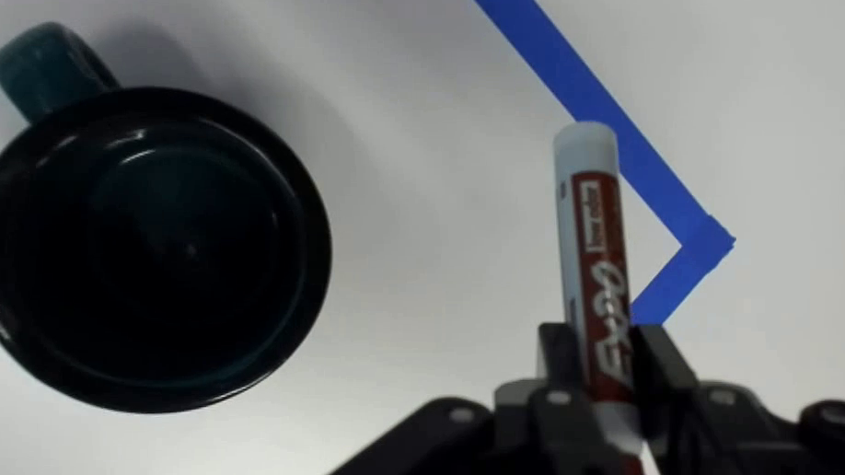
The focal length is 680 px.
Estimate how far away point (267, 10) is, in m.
0.290
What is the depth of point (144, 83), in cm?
27.9
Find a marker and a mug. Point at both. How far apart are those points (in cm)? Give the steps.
Marker: at (596, 289), depth ≈ 16.6 cm
Mug: at (150, 241), depth ≈ 27.7 cm
Offset in the image plane ≈ 16.4 cm
Depth offset = 27.7 - 16.6 = 11.1 cm
Total distance = √(offset in the image plane² + depth offset²) = √(16.4² + 11.1²) = 19.8 cm
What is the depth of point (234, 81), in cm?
28.9
